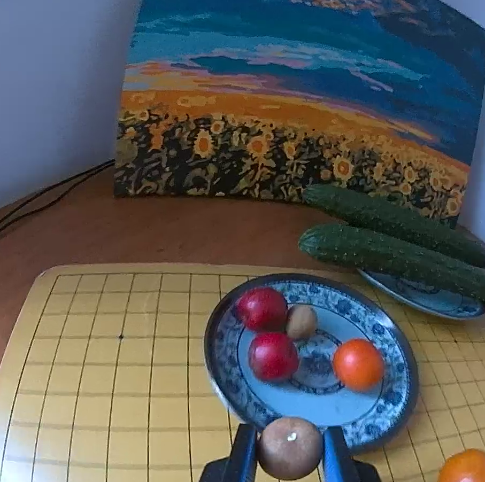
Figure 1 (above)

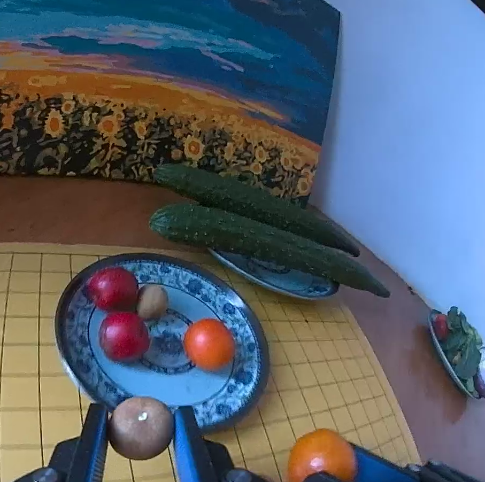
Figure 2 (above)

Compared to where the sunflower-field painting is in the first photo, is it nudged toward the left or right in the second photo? left
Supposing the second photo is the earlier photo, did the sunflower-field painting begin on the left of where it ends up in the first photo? yes
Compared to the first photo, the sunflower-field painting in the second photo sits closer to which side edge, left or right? left
